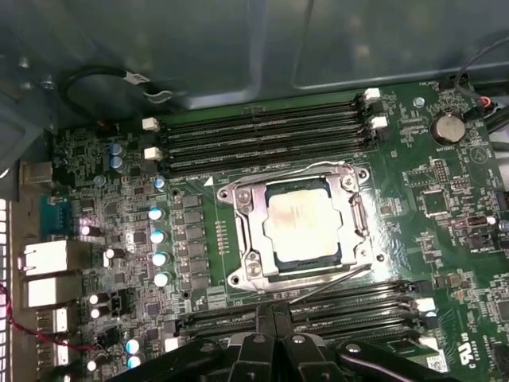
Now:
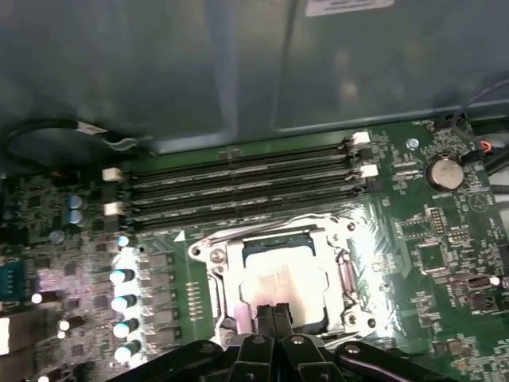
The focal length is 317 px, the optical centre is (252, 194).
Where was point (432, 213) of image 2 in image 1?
[436, 164]
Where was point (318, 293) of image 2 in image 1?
[333, 230]
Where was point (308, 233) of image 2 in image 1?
[324, 178]
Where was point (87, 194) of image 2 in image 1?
[126, 144]
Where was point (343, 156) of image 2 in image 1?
[355, 112]
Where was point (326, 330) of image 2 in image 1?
[340, 262]
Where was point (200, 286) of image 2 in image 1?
[226, 225]
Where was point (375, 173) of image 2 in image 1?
[385, 124]
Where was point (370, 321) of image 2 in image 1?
[379, 256]
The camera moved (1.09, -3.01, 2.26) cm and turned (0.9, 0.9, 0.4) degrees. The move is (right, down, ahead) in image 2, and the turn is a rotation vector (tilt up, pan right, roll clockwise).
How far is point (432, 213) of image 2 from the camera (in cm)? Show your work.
Match in image 1: (436, 164)
Lens distortion: small
Corrected for the turn = (436, 164) rotated by (-0.9, -0.9, -0.4) degrees = (429, 168)
Parallax in y = 168 − 213 = -45 px
Pixels from centre = 168 − 194 = -26 px
Depth = (focal length × move down − pixels from centre × move ahead) ÷ parallax = (317 × (-3.01) − (-26) × 2.26) ÷ (-45) = (-954.17 − (-58.76)) ÷ (-45) = -895.41 ÷ (-45) = 19.9 cm
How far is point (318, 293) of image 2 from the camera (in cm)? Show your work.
Match in image 1: (333, 230)
Lens distortion: small
Corrected for the turn = (333, 230) rotated by (-0.9, -0.9, -0.4) degrees = (328, 234)
Parallax in y = 234 − 293 = -59 px
Pixels from centre = 234 − 194 = 40 px
Depth = (focal length × move down − pixels from centre × move ahead) ÷ parallax = (317 × (-3.01) − 40 × 2.26) ÷ (-59) = (-954.17 − 90.4) ÷ (-59) = -1044.57 ÷ (-59) = 17.7 cm
